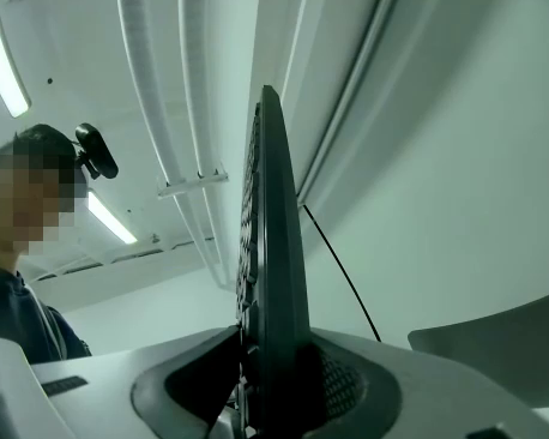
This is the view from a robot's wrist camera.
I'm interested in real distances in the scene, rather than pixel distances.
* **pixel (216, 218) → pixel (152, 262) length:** 181 centimetres
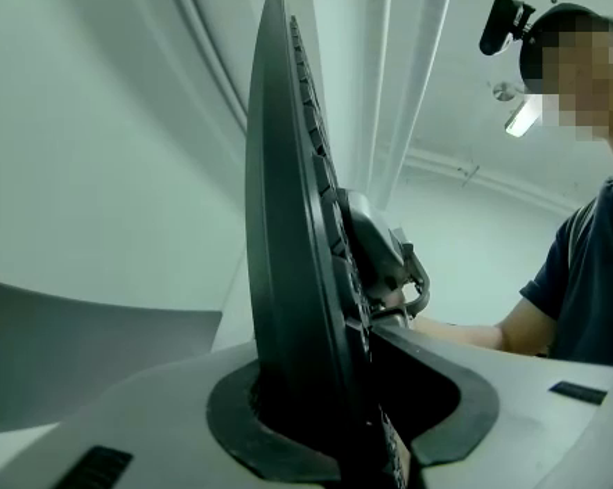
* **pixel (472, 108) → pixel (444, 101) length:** 28 centimetres
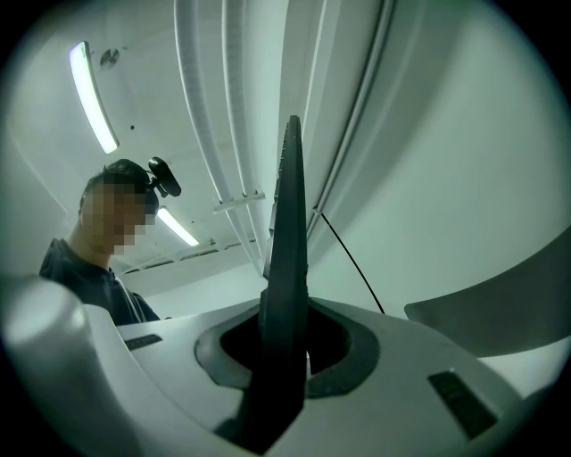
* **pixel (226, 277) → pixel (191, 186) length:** 168 centimetres
